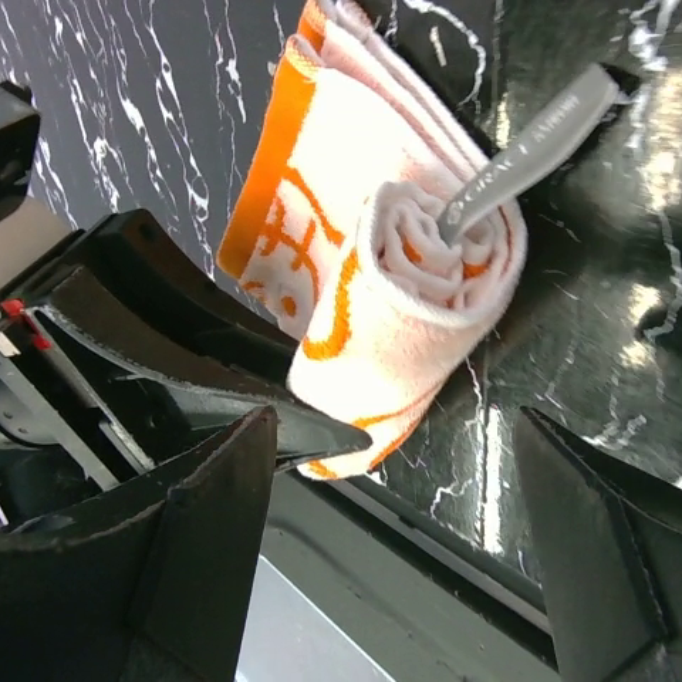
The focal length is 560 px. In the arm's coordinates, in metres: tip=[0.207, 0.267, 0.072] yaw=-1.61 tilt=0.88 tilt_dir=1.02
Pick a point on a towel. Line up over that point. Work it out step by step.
Towel: pixel (361, 157)
Where the gripper would land: (528, 345)
Gap right in the image: about -0.062 m
Gap up in the image: about 0.056 m
Image right, in the arm's axes = (cos(yaw), sin(yaw)) = (cos(-1.61), sin(-1.61)) = (-0.039, -0.999)
Image up, in the arm's axes = (-sin(yaw), cos(yaw)) = (0.999, -0.039)
Move = gap right * image right + gap up * image up = -0.062 * (-0.039, -0.999) + 0.056 * (0.999, -0.039) = (0.058, 0.060) m
New position = tip + move = (0.207, 0.267) + (0.058, 0.060) = (0.265, 0.327) m
Distance to move = sqrt(0.058^2 + 0.060^2) = 0.083 m
Already lined up (within 0.02 m)? 0.083 >= 0.02, so no
